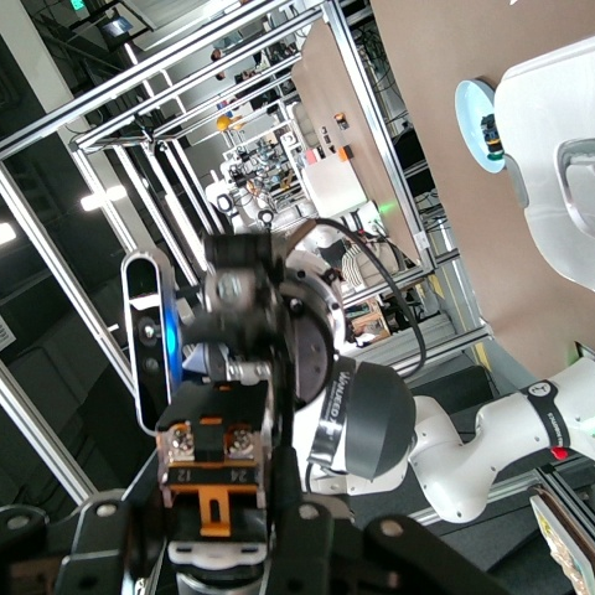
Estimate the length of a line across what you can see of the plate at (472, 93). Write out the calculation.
Actual size ≈ 18.4 cm
Edge pixels: (471, 79), (485, 169)
Size in the image = √((485 - 471)² + (169 - 79)²) = 91 px
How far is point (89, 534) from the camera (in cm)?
10.8
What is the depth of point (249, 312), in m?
0.256
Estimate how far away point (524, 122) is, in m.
0.474
